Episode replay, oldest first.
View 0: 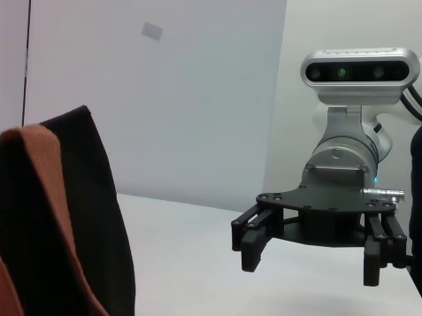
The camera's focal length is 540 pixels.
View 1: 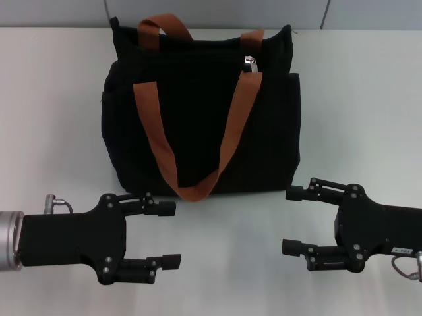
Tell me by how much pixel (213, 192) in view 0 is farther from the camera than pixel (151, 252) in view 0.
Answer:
Pixel (213, 192) in view 0 is farther by 23.9 centimetres.
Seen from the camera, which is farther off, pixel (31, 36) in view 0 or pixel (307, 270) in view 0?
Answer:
Pixel (31, 36) in view 0, it's more distant.
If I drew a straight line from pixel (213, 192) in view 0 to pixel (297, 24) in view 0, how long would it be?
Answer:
100.9 centimetres
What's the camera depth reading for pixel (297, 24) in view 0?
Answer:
The camera is 172.9 centimetres from pixel (297, 24) in view 0.
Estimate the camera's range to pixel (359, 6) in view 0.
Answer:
Estimated at 170.1 centimetres.
